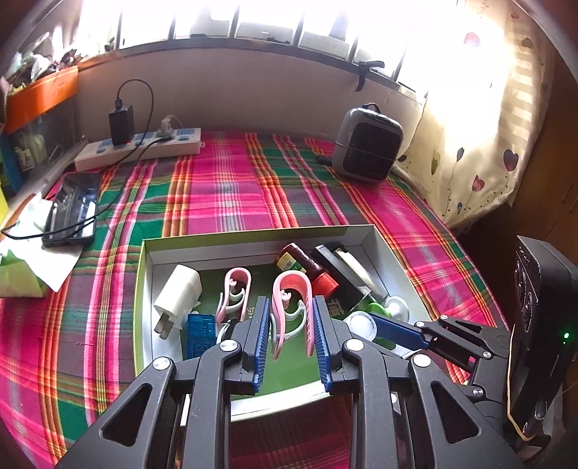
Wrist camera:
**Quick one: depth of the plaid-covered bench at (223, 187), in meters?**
Approximately 0.284 m.

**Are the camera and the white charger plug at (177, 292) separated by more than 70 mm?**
Yes

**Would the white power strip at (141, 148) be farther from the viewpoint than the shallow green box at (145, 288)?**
Yes

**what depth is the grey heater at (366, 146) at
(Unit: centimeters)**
Roughly 33.9 cm.

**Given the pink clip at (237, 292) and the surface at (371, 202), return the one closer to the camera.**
Looks like the pink clip at (237, 292).

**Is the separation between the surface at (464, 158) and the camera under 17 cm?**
No

